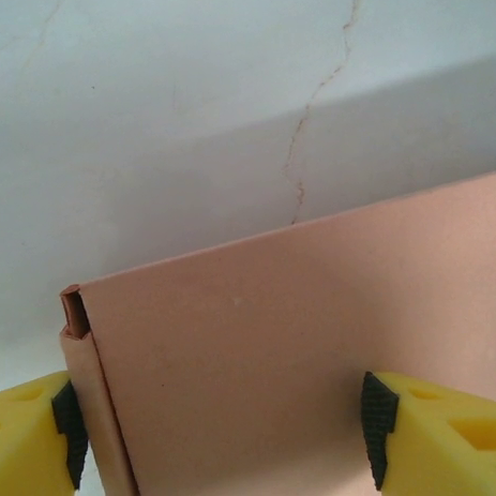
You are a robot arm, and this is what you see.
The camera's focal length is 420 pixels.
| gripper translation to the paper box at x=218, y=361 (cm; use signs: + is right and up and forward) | 0, 1, 0 |
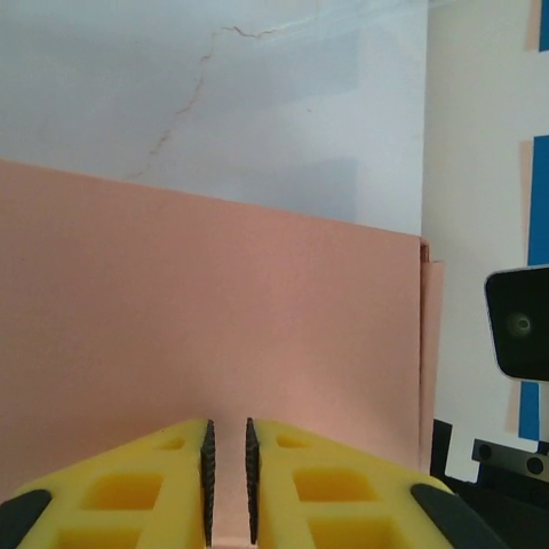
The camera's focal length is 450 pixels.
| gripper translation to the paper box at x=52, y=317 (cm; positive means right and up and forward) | -4, 2, 2 |
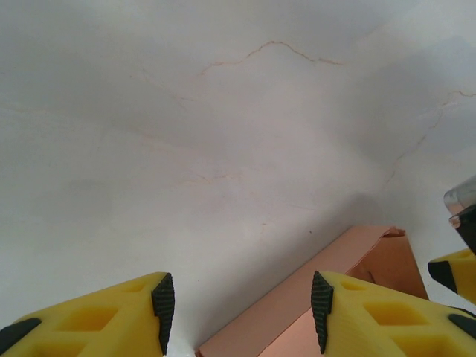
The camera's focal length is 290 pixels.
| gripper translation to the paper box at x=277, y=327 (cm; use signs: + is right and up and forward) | 2, -7, 4 |
